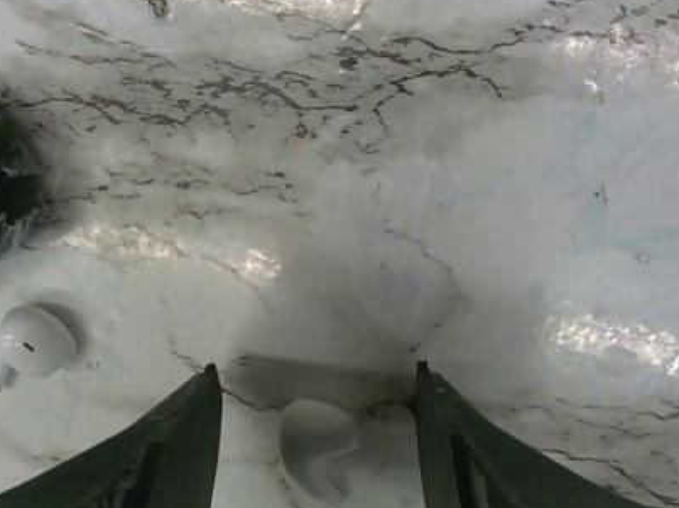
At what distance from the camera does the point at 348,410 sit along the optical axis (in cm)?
15.5

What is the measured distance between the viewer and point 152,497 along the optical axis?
0.095 metres

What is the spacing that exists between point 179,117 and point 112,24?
2.3 cm

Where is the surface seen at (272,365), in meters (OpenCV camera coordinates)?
(-0.016, 0.027, 0.156)

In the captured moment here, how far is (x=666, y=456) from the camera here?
0.145 metres

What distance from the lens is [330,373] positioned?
154 millimetres

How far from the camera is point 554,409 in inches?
5.76

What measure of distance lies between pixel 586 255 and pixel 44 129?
122 millimetres

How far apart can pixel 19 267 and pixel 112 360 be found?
3.2cm

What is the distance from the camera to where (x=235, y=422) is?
16.1 centimetres

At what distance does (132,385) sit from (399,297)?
7.1 centimetres

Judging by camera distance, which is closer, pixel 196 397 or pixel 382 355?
pixel 196 397

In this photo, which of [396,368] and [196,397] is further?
[396,368]

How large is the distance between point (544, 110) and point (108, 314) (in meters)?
0.109

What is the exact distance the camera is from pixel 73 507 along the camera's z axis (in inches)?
2.99

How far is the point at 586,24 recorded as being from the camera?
0.417ft

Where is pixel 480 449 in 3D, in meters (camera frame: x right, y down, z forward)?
(0.021, 0.029, 0.095)

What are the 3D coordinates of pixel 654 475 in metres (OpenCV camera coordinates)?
(0.072, 0.050, 0.146)

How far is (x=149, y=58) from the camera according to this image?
0.143m

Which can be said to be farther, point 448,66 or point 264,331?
point 264,331

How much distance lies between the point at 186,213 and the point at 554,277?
82 mm
